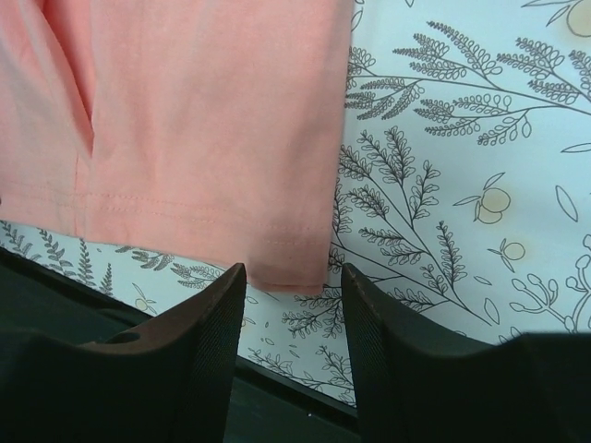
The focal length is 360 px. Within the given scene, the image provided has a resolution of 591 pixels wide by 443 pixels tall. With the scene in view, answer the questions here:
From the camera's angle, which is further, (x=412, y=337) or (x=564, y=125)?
(x=564, y=125)

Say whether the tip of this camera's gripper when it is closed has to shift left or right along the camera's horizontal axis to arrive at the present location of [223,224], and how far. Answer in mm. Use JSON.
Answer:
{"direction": "left", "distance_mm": 34}

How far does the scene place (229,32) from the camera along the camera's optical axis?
0.15 metres

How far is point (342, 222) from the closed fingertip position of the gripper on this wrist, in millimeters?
29

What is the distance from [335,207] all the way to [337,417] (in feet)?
0.36

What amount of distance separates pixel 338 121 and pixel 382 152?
0.84 inches

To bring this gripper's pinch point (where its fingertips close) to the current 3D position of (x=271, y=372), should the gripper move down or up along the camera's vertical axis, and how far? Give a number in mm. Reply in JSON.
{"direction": "down", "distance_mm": 58}

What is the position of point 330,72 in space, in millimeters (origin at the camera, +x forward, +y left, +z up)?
(138, -13, 59)

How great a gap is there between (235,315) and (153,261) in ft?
0.32

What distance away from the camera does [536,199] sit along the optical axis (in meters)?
0.12

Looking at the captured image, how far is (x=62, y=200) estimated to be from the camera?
0.21 m

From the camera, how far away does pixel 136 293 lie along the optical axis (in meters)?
0.21

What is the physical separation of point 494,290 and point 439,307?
0.072ft

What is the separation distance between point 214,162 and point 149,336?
0.10 meters

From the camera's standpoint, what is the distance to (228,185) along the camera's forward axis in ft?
0.55

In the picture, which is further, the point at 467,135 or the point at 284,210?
the point at 284,210

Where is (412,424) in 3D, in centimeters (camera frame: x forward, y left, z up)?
(6.2, -2.0, -3.4)

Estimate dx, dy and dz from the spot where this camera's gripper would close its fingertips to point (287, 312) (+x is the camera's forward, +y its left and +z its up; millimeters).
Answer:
(26, 3, -23)

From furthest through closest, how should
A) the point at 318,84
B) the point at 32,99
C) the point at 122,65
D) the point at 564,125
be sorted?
the point at 32,99 → the point at 122,65 → the point at 318,84 → the point at 564,125

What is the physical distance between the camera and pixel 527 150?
0.12m

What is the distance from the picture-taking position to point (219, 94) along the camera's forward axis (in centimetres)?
15.7

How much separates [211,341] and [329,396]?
114 millimetres

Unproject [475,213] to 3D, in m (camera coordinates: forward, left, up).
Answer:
(0.133, -0.066, 0.004)

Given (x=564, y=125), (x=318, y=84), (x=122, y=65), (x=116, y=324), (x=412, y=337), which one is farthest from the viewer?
(x=116, y=324)

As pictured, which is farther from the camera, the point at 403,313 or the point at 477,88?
the point at 477,88

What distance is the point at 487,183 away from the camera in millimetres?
129

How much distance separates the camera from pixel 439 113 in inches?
5.06
